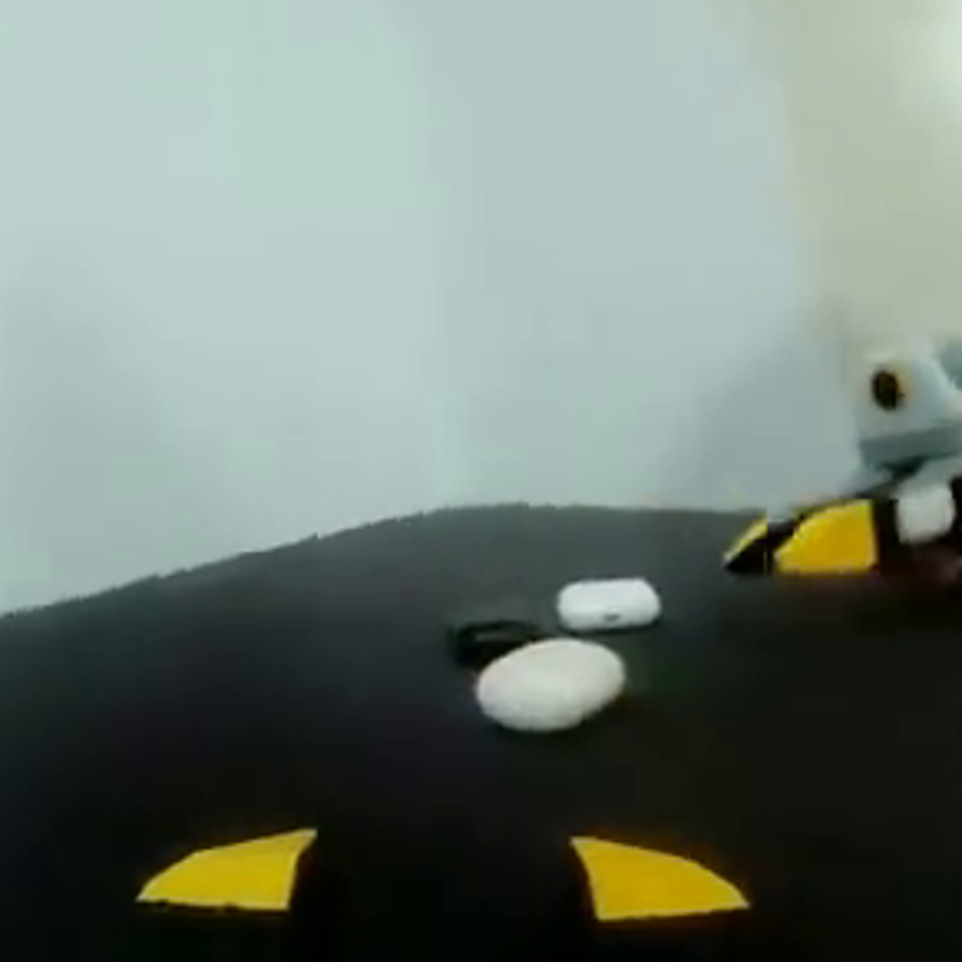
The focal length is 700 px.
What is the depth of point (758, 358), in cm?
69.5
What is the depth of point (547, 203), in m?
0.81
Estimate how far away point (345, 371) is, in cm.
82.0
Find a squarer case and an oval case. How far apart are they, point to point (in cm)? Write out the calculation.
Squarer case: pixel (609, 603), depth ≈ 38.4 cm
Oval case: pixel (550, 682), depth ≈ 26.6 cm
Offset in the image plane ≈ 5.4 cm
Depth offset = 38.4 - 26.6 = 11.8 cm
Straight-line distance = √(offset in the image plane² + depth offset²) = √(5.4² + 11.8²) = 13.0 cm
